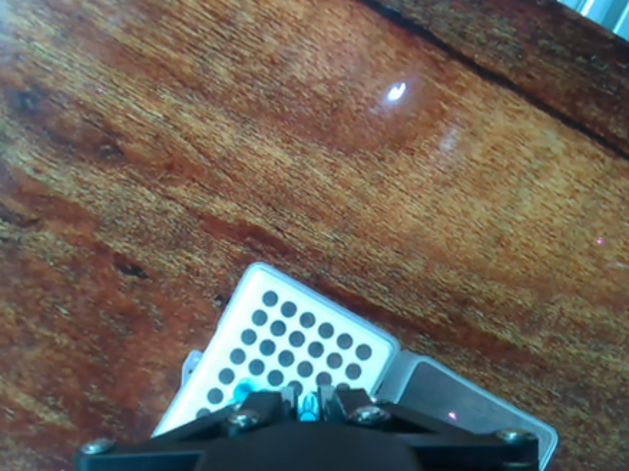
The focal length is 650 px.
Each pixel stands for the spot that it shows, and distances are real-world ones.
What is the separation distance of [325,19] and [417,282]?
0.169 metres

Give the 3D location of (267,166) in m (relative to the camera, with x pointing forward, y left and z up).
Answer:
(0.382, 0.028, 0.041)

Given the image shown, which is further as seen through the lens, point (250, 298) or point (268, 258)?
point (268, 258)

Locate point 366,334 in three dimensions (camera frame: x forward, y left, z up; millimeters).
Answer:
(320, -25, -49)

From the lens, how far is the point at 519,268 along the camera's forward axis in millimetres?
381

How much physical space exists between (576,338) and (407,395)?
117 millimetres

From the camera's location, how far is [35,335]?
0.369m

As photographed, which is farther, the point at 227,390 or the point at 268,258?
the point at 268,258

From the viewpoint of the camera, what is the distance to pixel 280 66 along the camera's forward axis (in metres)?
0.388

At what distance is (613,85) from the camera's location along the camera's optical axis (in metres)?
0.394

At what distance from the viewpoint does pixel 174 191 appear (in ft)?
1.244

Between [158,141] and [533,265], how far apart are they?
0.233 m

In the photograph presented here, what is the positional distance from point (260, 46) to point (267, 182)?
8.3 centimetres

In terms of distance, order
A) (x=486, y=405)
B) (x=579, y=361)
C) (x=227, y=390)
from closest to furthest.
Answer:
(x=227, y=390) → (x=486, y=405) → (x=579, y=361)

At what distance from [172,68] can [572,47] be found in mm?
243

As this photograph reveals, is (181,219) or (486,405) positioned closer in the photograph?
(486,405)

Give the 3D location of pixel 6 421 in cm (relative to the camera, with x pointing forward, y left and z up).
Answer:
(36.4, 17.1, -10.3)

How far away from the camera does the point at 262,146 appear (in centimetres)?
38.3

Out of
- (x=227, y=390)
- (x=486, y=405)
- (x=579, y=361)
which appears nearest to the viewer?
(x=227, y=390)

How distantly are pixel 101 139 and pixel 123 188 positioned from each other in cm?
3.2

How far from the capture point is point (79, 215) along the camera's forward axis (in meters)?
0.376

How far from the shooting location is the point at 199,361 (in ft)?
1.053

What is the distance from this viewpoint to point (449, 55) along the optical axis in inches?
15.43
